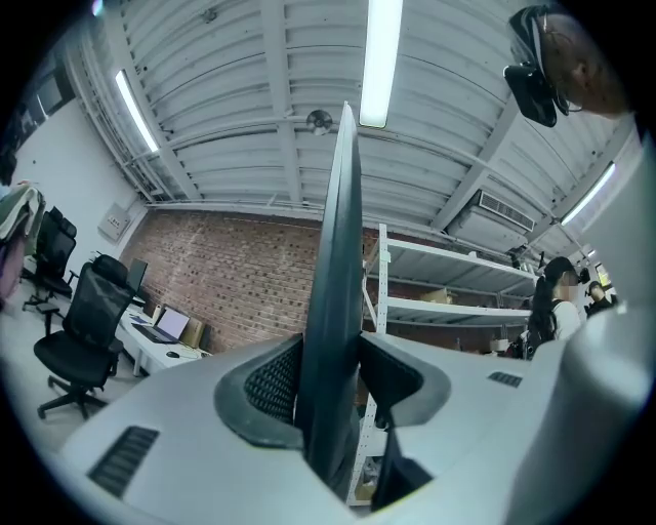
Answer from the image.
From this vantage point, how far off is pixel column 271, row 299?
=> Approximately 1477mm
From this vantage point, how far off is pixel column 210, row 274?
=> Approximately 1578mm
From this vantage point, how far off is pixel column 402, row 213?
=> Approximately 2043mm
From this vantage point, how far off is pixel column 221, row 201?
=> Approximately 2030mm
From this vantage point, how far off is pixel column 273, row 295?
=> Approximately 1498mm
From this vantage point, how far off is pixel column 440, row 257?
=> Approximately 1059mm
